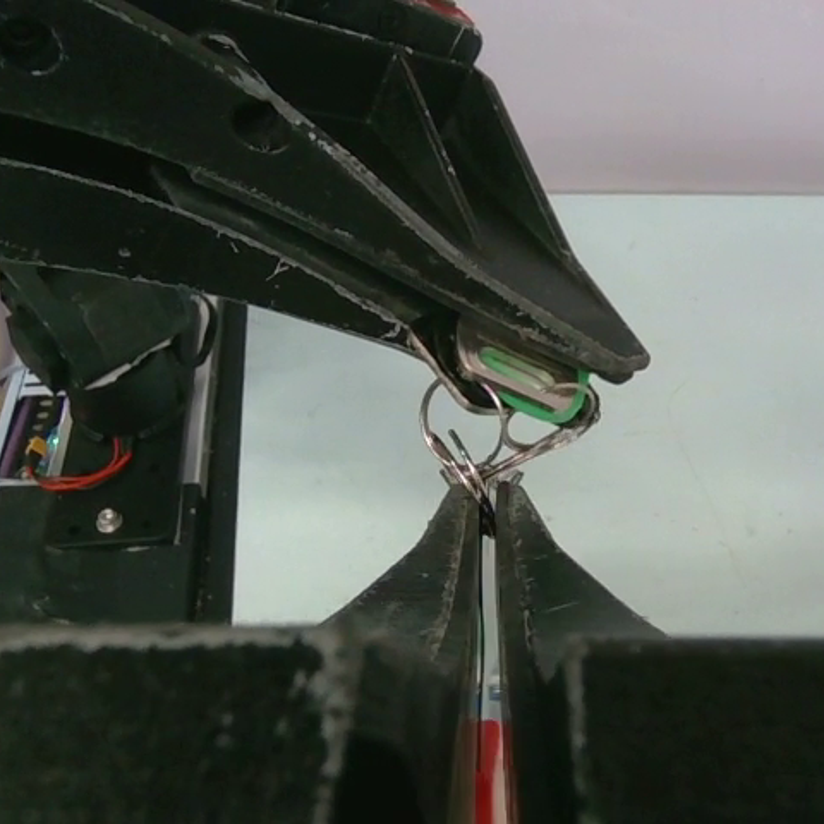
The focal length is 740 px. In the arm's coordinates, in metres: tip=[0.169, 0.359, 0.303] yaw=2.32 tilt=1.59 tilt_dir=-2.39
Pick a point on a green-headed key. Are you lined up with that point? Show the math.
Green-headed key: at (526, 375)
Where the gripper would land if it went straight down: (423, 817)
Error right in the picture ≈ 0.005 m
Error up in the picture ≈ 0.012 m
Picture right, in the arm's axes = (cos(yaw), sin(yaw)) = (cos(2.32), sin(2.32)) = (-0.681, 0.732)
Picture up, in the arm's axes = (-sin(yaw), cos(yaw)) = (-0.732, -0.681)
Move = error right * picture right + error up * picture up = 0.005 * (-0.681, 0.732) + 0.012 * (-0.732, -0.681) = (-0.012, -0.005) m
Goal = tip + move = (0.169, 0.359) + (-0.012, -0.005) = (0.157, 0.354) m
Distance to move = sqrt((-0.012)^2 + (-0.005)^2) = 0.013 m
Lined up (within 0.02 m)? 0.013 < 0.02, so yes
